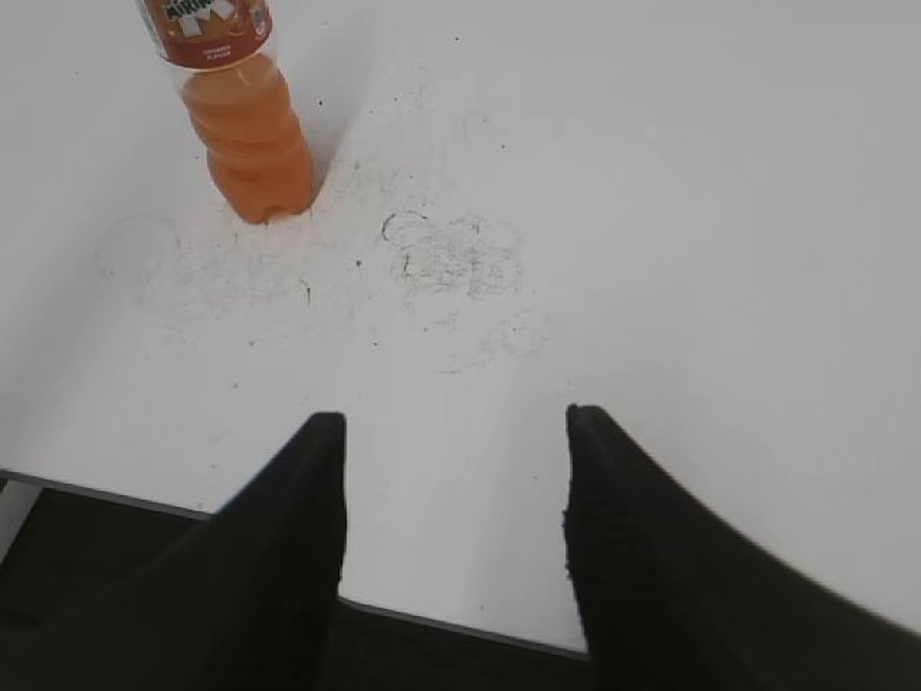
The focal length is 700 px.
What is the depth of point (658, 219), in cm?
42.6
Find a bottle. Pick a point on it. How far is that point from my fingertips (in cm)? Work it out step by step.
Where the fingertips would meet: at (457, 466), depth: about 12.1 cm
Bottle: at (219, 43), depth: about 31.5 cm
Ahead = object depth - fingertip depth = 31.5 - 12.1 = 19.4 cm
Right of the fingertips: about -10.7 cm
Down from the fingertips: about -14.7 cm
Straight-line distance = sqrt(ahead^2 + right^2 + down^2) = sqrt(19.4^2 + (-10.7)^2 + (-14.7)^2) = 26.6 cm
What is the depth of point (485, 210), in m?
0.437
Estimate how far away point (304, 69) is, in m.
0.523
